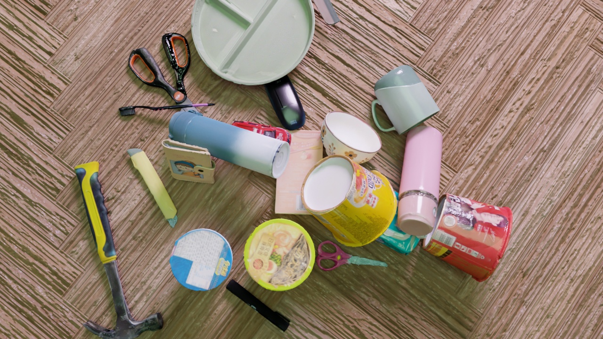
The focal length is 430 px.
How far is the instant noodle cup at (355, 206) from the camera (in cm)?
72.6
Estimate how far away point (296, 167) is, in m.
0.788
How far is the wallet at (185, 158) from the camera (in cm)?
75.5
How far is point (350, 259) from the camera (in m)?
0.784
